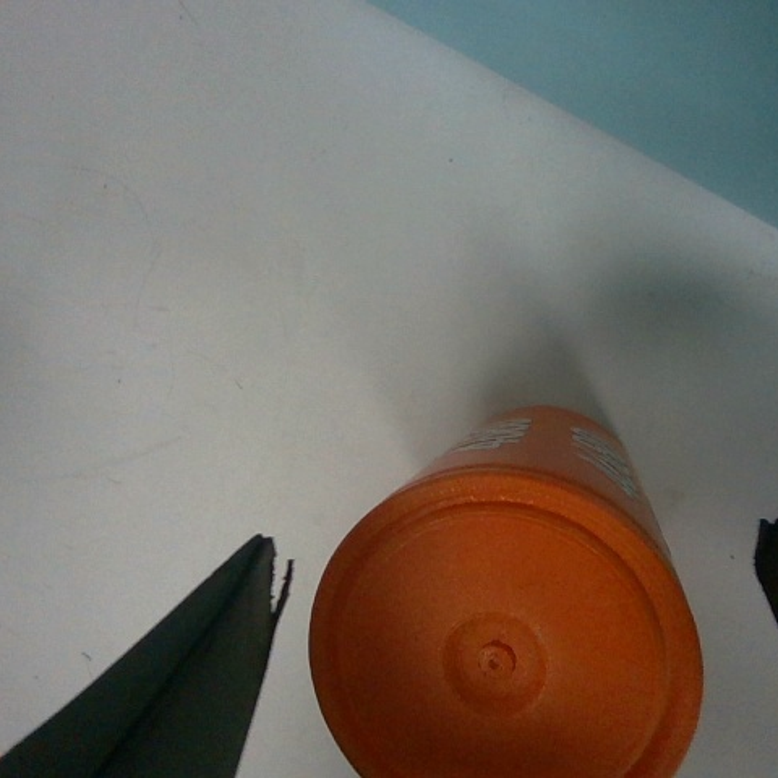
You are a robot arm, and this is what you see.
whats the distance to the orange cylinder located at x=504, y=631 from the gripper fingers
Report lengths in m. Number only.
0.027

